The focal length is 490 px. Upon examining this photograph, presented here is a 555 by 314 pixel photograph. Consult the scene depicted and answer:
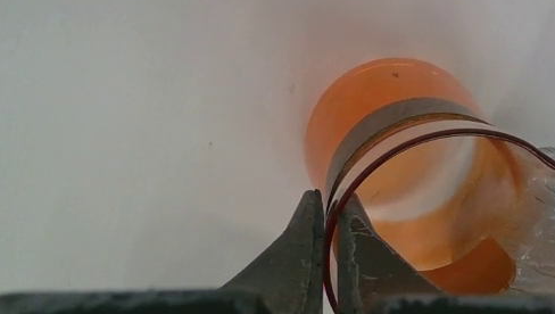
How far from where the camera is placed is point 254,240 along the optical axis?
0.256m

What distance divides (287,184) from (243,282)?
0.551 feet

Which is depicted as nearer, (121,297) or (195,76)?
(121,297)

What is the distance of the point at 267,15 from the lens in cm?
23.1

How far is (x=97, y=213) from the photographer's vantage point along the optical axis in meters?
0.244

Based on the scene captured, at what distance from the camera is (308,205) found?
0.422ft

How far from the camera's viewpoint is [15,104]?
0.229m

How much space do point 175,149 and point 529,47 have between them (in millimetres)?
192

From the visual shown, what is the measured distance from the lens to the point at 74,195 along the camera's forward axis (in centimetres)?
24.1

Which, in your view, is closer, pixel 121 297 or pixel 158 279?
pixel 121 297

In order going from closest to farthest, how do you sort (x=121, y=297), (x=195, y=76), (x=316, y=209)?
(x=121, y=297)
(x=316, y=209)
(x=195, y=76)

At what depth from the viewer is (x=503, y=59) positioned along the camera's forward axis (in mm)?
248

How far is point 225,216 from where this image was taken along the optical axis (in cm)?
25.2

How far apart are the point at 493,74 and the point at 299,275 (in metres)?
0.209

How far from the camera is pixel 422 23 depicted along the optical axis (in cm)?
23.9

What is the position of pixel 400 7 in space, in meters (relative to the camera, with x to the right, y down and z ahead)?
(0.062, -0.075, 0.236)

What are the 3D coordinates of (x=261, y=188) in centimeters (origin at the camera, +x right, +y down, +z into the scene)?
(-0.7, 1.6, 25.0)

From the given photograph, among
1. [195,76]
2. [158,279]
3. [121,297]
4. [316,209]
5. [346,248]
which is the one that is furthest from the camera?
[158,279]

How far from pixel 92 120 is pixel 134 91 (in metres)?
0.023

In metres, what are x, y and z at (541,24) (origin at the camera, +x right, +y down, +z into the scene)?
(0.142, -0.071, 0.245)

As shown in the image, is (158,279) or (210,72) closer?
(210,72)

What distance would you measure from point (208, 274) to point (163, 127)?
0.258ft

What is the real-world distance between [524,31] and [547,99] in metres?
0.041
